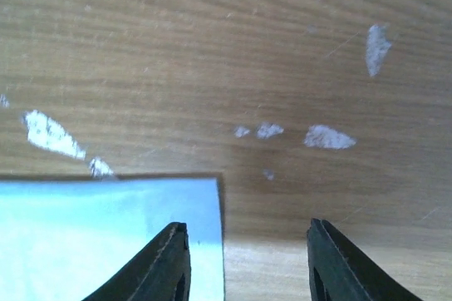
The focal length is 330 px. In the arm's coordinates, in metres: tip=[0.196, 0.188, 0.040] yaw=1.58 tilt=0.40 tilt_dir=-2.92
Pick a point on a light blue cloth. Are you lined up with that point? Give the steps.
Light blue cloth: at (56, 239)
Spot straight below the gripper: (255, 207)
Offset right in the picture ≈ -0.083 m
Offset up in the picture ≈ -0.015 m
Picture right, in the arm's axes = (cos(yaw), sin(yaw)) = (cos(1.58), sin(1.58)) = (-0.009, 1.000)
Picture up, in the arm's axes = (-sin(yaw), cos(yaw)) = (-1.000, -0.009)
Move = offset right × picture right + offset up × picture up = -0.083 × (-0.009, 1.000) + (-0.015) × (-1.000, -0.009) = (0.016, -0.083) m
New position = tip + move = (0.196, 0.188) + (0.016, -0.083) = (0.212, 0.105) m
Length of the move = √(0.016² + (-0.083)²) = 0.085 m
Lined up (within 0.02 m)? 0.085 ≥ 0.02, so no
